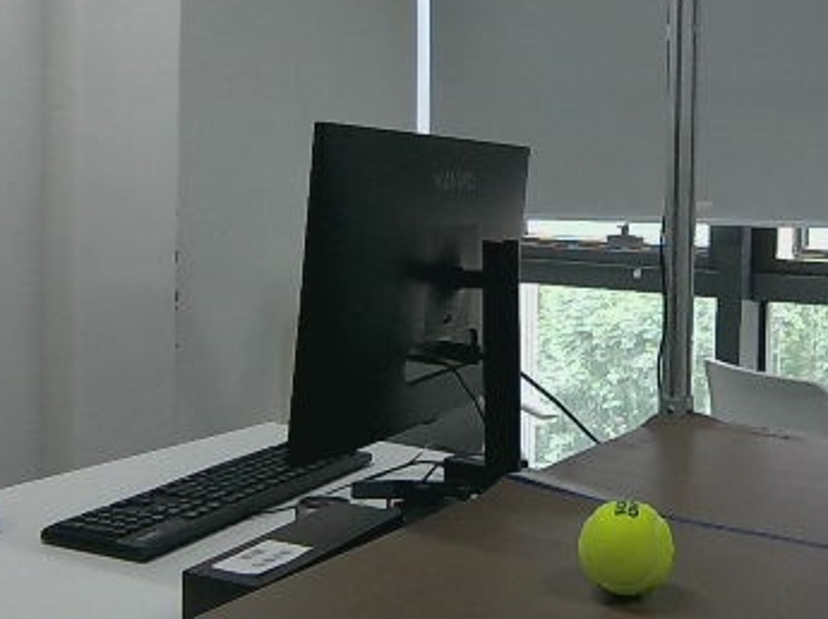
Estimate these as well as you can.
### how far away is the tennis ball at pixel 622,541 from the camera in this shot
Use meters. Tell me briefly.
From the viewpoint of this photo, the tennis ball at pixel 622,541 is 0.79 meters away.

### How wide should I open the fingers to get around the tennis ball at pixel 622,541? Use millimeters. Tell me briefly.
The real width of the tennis ball at pixel 622,541 is roughly 67 millimeters.

